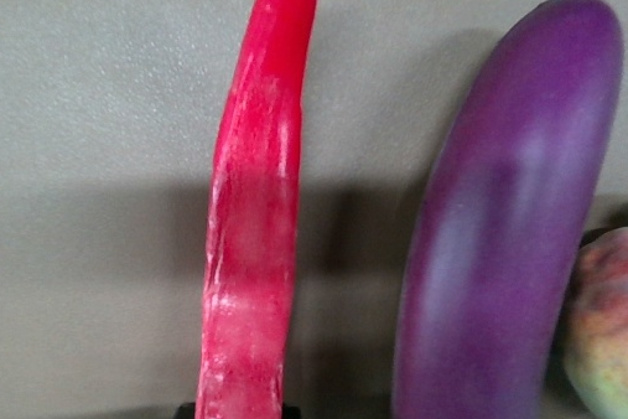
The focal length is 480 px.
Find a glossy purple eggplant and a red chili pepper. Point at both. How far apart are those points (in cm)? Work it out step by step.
Glossy purple eggplant: pixel (512, 184), depth ≈ 11.1 cm
Red chili pepper: pixel (250, 270), depth ≈ 12.4 cm
Offset across the image ≈ 6.4 cm
Depth offset = 12.4 - 11.1 = 1.3 cm
Total distance = √(offset across the image² + depth offset²) = √(6.4² + 1.3²) = 6.5 cm
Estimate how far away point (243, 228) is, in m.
0.121
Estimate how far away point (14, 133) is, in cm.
13.6
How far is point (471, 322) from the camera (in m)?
0.120
